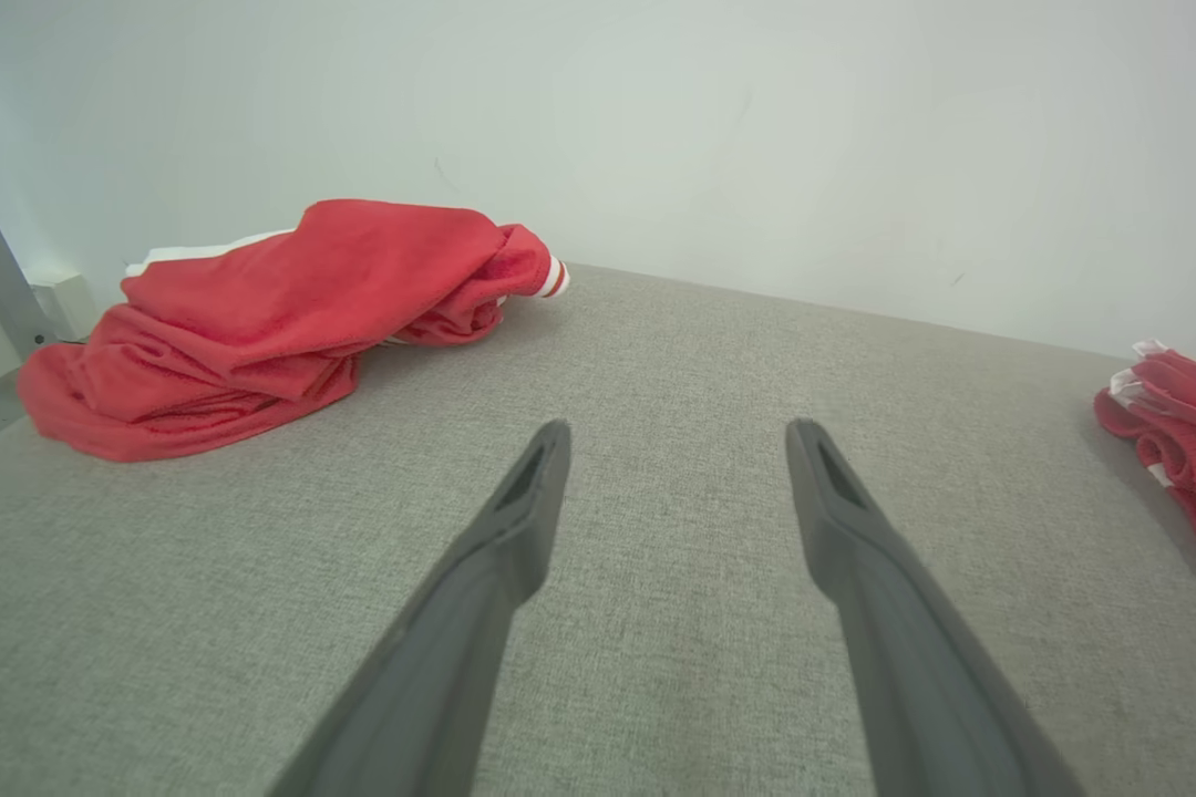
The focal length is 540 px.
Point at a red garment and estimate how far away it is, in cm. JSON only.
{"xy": [215, 358], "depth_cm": 21.9}
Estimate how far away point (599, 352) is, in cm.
32.4
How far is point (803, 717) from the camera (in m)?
0.17
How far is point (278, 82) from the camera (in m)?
0.55
